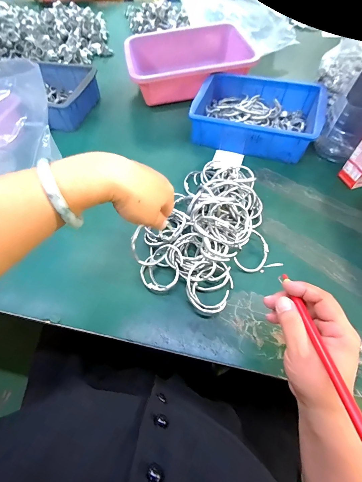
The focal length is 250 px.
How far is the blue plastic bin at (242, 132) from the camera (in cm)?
52.7
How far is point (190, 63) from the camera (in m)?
0.598
